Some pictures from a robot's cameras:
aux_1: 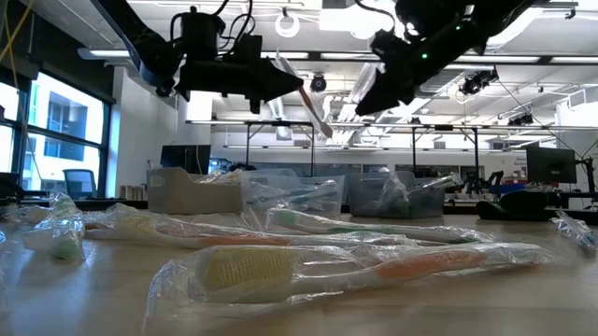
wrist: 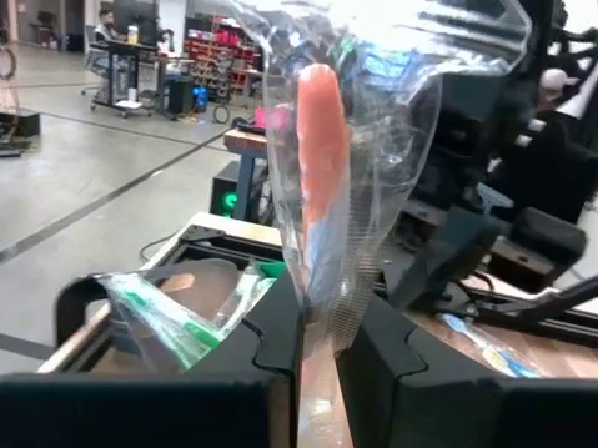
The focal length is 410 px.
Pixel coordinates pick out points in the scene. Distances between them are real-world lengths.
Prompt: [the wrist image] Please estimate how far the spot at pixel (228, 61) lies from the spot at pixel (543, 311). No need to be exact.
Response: 5.9m

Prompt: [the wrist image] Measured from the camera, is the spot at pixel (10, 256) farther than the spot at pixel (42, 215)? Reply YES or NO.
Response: NO

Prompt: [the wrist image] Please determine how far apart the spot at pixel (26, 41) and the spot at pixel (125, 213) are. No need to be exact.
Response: 4.6m

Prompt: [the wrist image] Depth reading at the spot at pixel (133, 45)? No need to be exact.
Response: 5.2m

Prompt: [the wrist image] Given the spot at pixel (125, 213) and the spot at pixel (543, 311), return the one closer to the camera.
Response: The spot at pixel (543, 311)

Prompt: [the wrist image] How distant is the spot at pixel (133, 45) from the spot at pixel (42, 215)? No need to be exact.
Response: 3.6m

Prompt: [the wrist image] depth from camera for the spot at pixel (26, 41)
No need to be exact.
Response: 5.5m

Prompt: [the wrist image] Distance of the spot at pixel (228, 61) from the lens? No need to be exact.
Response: 5.8m

